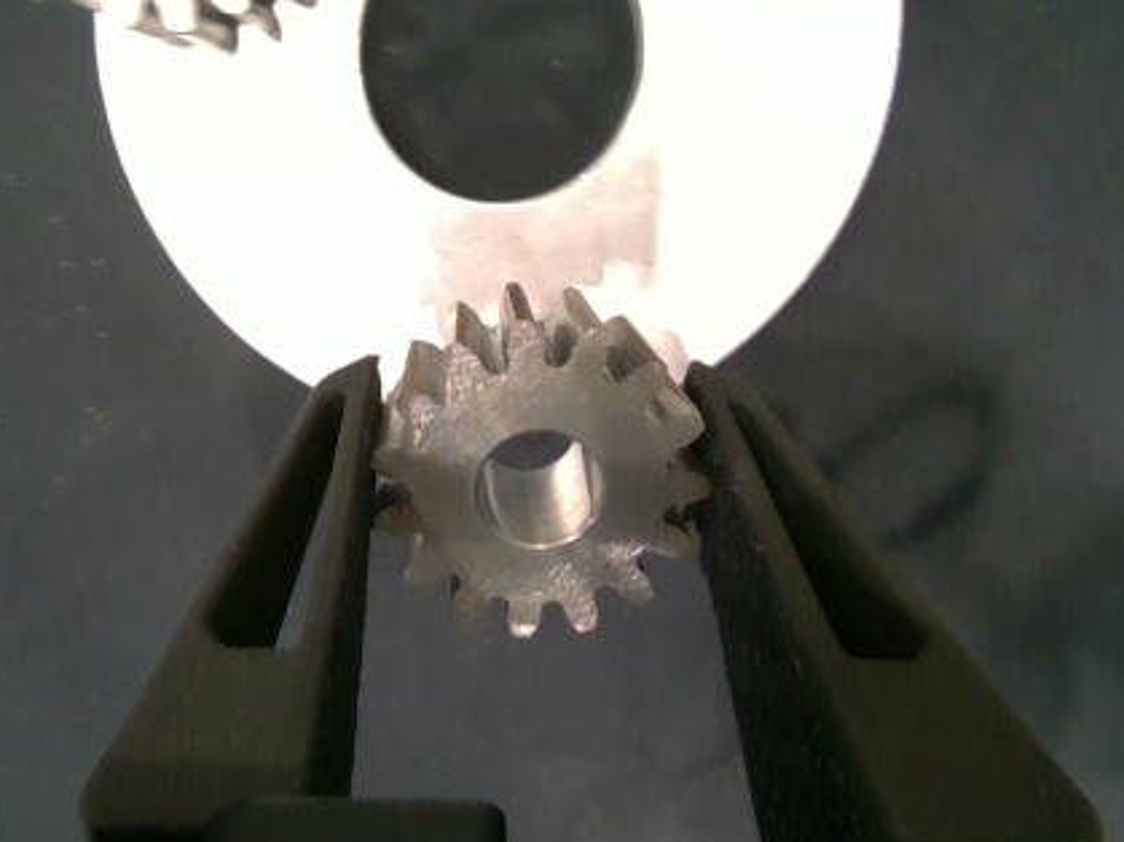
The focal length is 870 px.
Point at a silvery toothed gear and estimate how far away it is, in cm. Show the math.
Pixel: (543, 419)
Opposite edges: (426, 344), (647, 596)
Span in pixels = √((647 - 426)² + (596 - 344)²) = 335 px
Real span ≈ 4.3 cm
Depth = focal length · real span / span in pixels = 870 · 4.3 / 335 = 11.2 cm
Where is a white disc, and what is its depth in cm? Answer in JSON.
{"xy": [323, 245], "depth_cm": 16.0}
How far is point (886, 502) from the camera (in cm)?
18.5
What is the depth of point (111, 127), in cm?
15.8
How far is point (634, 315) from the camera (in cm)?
16.5
